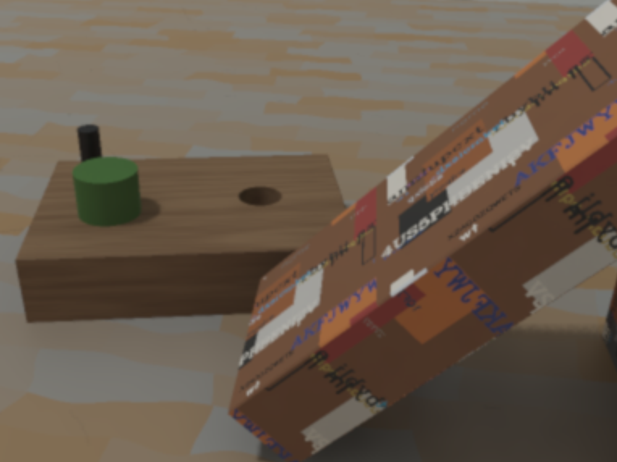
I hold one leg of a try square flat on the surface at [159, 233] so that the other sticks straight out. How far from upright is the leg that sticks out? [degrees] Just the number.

0

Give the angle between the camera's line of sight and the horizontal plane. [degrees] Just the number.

29

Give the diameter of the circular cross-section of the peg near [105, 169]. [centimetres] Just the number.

2.2

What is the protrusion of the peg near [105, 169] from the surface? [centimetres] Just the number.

1.6

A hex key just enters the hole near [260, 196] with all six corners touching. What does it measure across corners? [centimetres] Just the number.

1.6

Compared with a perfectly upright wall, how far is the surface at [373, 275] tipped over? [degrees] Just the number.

45

